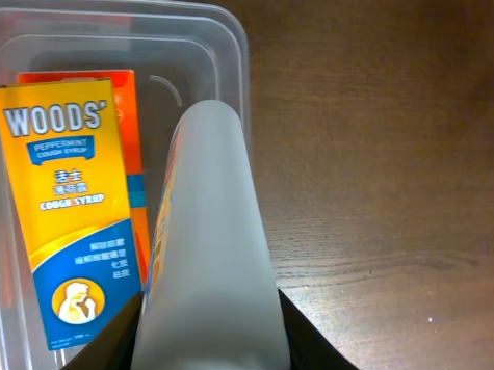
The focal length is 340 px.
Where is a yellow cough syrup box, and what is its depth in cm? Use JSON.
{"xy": [56, 119], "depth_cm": 16.5}
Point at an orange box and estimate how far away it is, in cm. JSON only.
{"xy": [123, 77], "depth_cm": 21.0}
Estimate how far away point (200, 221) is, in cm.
8.4
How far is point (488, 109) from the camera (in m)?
0.353
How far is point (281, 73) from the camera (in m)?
0.285
